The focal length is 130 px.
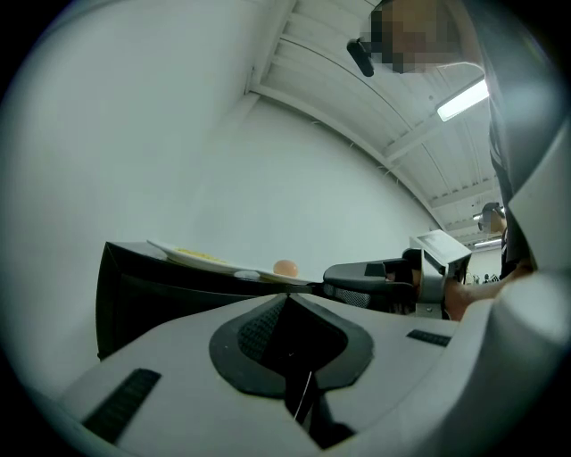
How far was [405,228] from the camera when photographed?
1.592m

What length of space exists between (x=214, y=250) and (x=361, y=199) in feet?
4.787

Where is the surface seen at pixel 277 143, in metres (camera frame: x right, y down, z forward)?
(-0.085, -0.772, 1.107)

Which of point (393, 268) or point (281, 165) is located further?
point (281, 165)

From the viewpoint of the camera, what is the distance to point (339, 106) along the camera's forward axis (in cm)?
120.2

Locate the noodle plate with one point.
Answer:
[201, 260]

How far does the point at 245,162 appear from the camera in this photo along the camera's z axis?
96.1cm

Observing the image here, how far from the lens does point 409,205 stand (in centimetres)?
177.2

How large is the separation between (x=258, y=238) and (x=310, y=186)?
0.634m

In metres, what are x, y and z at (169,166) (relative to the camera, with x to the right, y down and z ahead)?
(-0.619, -0.325, 0.540)

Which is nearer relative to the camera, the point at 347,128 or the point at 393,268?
the point at 393,268

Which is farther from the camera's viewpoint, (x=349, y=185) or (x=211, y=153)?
(x=349, y=185)

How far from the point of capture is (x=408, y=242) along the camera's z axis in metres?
1.572

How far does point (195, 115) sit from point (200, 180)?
411mm

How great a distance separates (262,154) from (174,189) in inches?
28.08

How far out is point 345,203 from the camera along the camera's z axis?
1.241 m

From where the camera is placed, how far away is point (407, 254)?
0.399ft

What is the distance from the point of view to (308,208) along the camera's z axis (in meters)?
1.079
